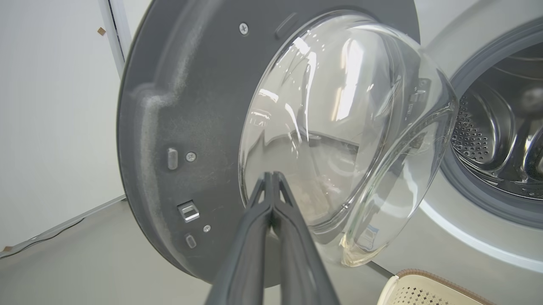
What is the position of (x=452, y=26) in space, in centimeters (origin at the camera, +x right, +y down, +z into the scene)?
(29.5, -19.4, 32.0)

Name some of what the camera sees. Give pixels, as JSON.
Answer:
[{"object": "washing machine door", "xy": [178, 110]}]

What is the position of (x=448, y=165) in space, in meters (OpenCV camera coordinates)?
(0.348, 0.036, 0.396)

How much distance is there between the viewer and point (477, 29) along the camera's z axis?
0.303 m

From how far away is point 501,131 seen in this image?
359 mm

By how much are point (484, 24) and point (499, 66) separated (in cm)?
7.4

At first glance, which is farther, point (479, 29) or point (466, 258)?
point (466, 258)

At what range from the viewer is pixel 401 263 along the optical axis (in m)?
0.527

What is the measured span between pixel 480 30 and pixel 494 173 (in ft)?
0.854

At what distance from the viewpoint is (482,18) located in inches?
11.58

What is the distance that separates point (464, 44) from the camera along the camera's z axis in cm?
32.0

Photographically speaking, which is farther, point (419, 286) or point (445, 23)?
point (419, 286)

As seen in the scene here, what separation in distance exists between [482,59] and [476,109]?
3.80 inches

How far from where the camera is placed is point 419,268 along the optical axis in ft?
1.616

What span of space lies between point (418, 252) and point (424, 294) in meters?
0.087

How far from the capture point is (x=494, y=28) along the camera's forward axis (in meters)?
0.288

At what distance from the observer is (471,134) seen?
380 millimetres
